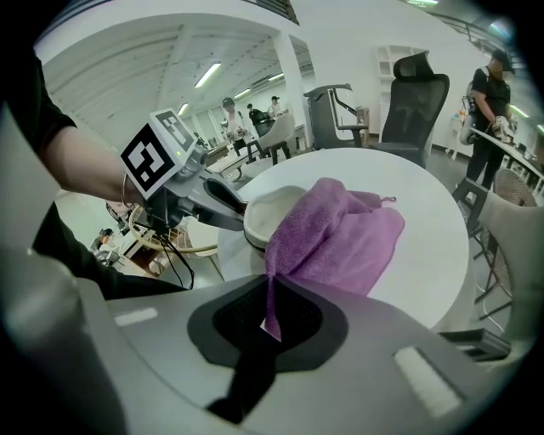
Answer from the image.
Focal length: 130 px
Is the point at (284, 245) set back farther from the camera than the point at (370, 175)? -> No.
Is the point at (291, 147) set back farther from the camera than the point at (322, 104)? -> No.
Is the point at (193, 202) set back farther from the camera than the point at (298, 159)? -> No.
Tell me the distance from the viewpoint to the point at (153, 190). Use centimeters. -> 11.1 cm.
